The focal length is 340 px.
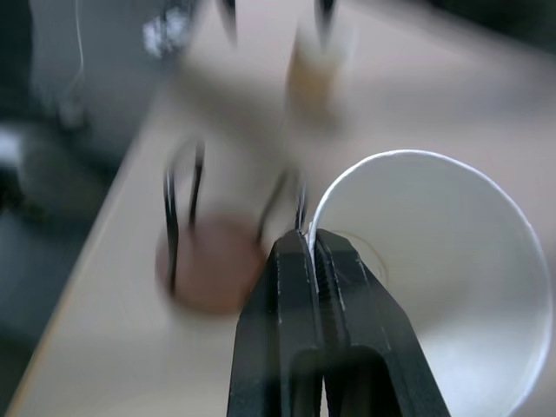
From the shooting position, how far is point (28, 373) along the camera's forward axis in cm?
25.1

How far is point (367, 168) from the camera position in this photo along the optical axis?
0.309ft

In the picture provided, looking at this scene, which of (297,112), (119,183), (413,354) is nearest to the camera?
(413,354)

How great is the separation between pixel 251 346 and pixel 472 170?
77mm

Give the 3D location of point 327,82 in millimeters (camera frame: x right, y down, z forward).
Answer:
(65, -149, 406)

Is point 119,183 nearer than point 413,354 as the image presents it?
No

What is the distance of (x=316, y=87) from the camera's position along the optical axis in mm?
410

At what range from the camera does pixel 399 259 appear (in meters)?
0.14

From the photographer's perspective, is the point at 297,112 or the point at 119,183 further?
the point at 297,112

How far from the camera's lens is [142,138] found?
363 millimetres

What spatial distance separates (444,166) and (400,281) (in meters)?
0.06

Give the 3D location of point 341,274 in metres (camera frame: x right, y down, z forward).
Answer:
(0.014, 0.013, 0.069)

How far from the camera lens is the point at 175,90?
1.332 ft

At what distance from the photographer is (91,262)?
0.29 m

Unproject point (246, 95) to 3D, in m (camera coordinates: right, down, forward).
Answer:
(-0.034, -0.142, 0.430)

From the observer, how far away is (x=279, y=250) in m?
0.08

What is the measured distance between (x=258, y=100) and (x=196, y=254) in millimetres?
219

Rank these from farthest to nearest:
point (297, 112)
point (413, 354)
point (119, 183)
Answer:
point (297, 112)
point (119, 183)
point (413, 354)

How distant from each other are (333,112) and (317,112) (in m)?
0.02

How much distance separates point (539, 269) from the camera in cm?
9.4

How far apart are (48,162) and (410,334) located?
0.50m
